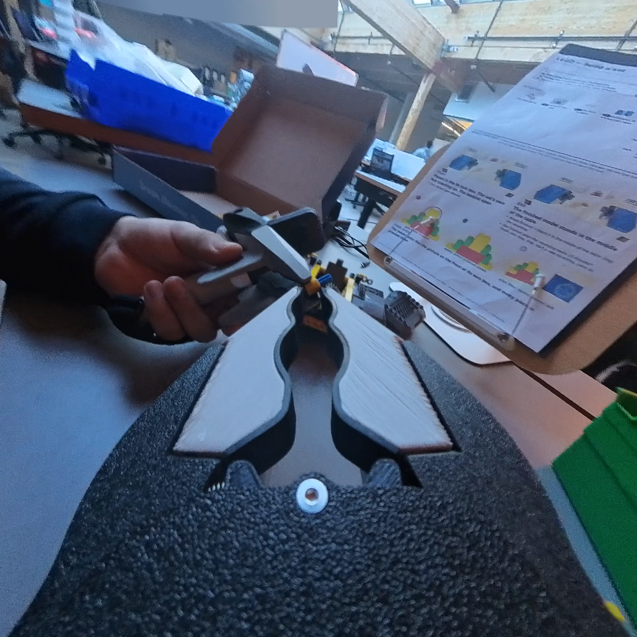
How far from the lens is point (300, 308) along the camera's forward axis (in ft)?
0.405

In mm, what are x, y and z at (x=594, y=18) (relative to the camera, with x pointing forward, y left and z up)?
(4056, -3964, 4328)

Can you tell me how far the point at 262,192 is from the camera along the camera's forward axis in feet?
2.012

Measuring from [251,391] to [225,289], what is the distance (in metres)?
0.149

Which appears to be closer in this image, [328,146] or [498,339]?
[498,339]

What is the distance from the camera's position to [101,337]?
23.9 centimetres

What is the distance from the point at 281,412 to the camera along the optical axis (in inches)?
2.81

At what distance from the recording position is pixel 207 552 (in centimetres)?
4.4

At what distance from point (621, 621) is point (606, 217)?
1.236 ft

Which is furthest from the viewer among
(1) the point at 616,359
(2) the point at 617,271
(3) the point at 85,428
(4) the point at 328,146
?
(1) the point at 616,359

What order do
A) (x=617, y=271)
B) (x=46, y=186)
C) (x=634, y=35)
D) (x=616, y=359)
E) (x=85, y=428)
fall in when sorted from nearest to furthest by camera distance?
(x=85, y=428), (x=617, y=271), (x=46, y=186), (x=616, y=359), (x=634, y=35)

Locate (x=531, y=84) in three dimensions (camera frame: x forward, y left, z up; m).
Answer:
(0.445, -0.337, 0.372)

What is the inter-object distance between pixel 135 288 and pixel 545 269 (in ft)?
1.476

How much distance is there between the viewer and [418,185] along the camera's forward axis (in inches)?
18.18

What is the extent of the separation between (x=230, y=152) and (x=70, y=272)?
55.3 cm

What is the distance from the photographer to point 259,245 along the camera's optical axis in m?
0.174

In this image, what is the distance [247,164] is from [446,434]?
0.718m

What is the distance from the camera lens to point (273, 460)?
0.075 metres

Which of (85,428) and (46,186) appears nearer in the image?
(85,428)

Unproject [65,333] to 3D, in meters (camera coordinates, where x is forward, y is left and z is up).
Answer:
(0.229, 0.211, -0.012)

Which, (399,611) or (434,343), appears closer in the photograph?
(399,611)

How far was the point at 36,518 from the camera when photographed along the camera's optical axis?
0.454 ft

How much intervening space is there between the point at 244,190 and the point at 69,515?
629 millimetres
